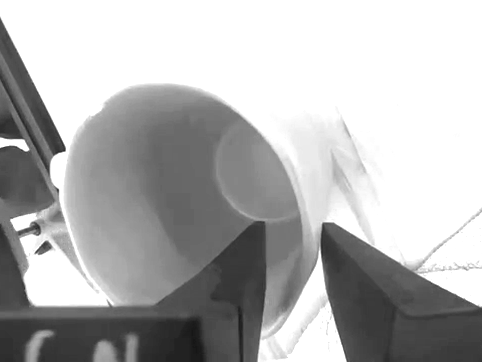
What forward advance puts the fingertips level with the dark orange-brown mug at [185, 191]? 5.4 centimetres.
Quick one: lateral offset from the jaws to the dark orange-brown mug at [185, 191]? 5.3 centimetres left.
